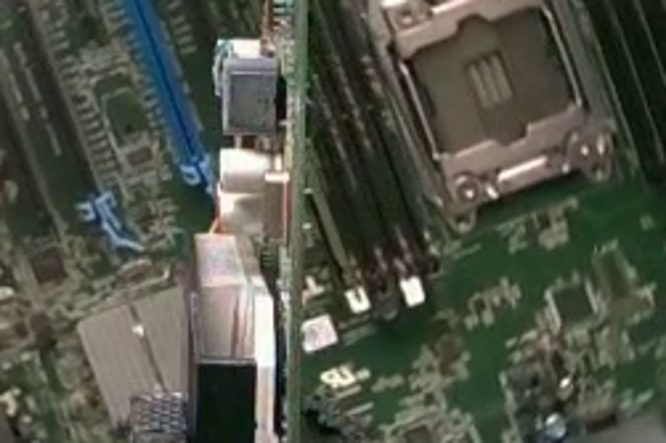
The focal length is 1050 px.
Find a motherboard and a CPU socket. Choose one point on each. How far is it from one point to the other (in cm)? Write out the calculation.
Motherboard: at (547, 234), depth ≈ 40.0 cm
CPU socket: at (489, 75), depth ≈ 39.6 cm
Difference across the image ≈ 6.5 cm
Depth difference = 40.0 − 39.6 = 0.4 cm
Straight-line distance = √(difference across the image² + depth difference²) = √(6.5² + 0.4²) = 6.5 cm
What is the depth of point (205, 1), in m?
0.394
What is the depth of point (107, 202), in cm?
39.2
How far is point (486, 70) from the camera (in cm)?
39.6
